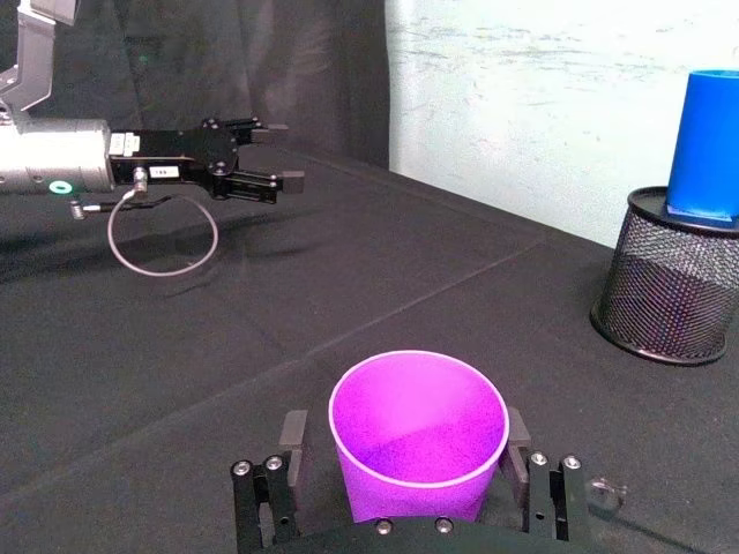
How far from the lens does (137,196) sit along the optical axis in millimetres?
344

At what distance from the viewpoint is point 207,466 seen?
0.768ft

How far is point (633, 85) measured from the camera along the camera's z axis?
2.102ft

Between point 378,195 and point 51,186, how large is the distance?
37.1 centimetres

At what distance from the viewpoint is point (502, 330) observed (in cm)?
34.1

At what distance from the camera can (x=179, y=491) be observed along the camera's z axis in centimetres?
22.2

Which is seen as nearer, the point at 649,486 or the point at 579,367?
the point at 649,486

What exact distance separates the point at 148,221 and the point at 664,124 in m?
0.688

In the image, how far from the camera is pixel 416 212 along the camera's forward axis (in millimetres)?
553

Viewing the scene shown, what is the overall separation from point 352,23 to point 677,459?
852 millimetres

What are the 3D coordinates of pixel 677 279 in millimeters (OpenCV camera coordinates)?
(195, 1, 284)

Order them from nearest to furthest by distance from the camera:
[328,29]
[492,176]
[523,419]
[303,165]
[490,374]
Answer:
[523,419] < [490,374] < [303,165] < [328,29] < [492,176]

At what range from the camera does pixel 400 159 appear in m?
1.114

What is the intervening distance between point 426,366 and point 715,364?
244 millimetres

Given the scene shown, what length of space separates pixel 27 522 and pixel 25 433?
6.4 centimetres

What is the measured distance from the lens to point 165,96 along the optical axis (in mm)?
740

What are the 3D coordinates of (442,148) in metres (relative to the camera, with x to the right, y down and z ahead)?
(0.161, -0.282, 0.986)

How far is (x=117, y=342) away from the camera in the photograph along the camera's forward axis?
1.077ft

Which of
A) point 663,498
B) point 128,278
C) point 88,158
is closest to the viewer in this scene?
point 663,498

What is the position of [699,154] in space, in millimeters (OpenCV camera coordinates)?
(204, -76, 278)

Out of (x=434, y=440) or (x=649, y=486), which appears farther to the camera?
(x=649, y=486)

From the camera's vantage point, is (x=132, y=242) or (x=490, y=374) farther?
(x=132, y=242)

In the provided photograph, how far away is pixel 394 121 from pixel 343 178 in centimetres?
47.9
